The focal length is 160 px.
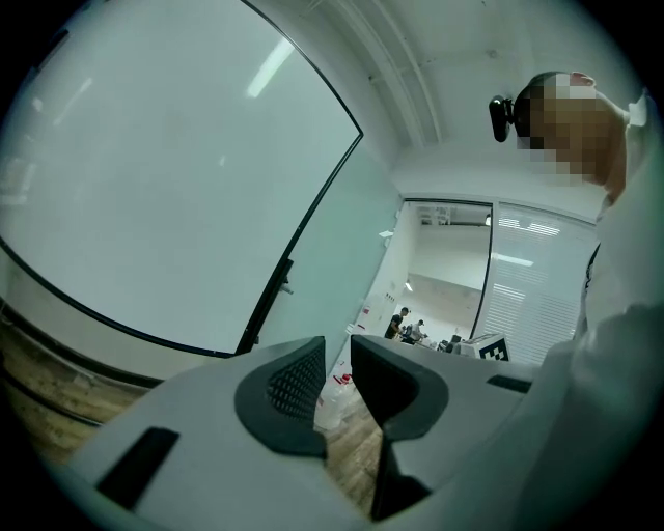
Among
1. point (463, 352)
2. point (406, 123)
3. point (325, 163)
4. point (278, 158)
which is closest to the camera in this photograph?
point (463, 352)

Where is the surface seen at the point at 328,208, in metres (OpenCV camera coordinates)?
(-0.037, -0.380, 1.073)

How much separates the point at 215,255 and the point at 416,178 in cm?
200.8

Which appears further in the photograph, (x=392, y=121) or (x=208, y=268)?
(x=392, y=121)

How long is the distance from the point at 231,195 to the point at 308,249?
2.385 feet

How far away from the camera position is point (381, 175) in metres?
1.331

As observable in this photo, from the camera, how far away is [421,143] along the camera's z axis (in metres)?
1.653

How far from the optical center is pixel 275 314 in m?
0.954

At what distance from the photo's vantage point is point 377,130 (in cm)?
144.9

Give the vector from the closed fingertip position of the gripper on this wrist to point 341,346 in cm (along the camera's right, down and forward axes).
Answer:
(6.7, 71.2, 120.6)

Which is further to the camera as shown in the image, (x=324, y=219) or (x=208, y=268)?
(x=324, y=219)

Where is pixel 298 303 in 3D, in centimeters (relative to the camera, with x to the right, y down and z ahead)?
(-23.8, 27.6, 102.6)

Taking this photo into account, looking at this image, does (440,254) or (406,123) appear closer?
(406,123)

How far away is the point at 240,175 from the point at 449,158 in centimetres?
218.8

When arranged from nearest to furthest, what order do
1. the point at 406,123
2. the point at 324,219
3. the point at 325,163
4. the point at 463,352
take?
the point at 463,352 < the point at 325,163 < the point at 324,219 < the point at 406,123

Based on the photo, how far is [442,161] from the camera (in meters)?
1.445

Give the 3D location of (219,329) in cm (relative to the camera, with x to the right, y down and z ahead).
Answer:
(-29.4, 17.2, 33.4)

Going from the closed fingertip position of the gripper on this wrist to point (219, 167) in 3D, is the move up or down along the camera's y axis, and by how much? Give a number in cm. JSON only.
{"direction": "up", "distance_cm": 26.9}

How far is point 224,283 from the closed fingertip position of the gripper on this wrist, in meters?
0.353

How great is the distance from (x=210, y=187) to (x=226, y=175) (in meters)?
0.046

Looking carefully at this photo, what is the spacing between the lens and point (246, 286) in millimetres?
373

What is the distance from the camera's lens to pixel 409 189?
5.166ft

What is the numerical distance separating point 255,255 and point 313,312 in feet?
2.685

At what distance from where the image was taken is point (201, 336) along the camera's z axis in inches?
11.83

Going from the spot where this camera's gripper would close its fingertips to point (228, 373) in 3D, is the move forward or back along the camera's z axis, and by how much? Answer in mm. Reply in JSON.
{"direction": "back", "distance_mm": 52}

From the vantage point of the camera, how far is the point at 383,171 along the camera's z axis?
134.5 centimetres

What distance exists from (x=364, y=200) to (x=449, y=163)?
4.132 ft
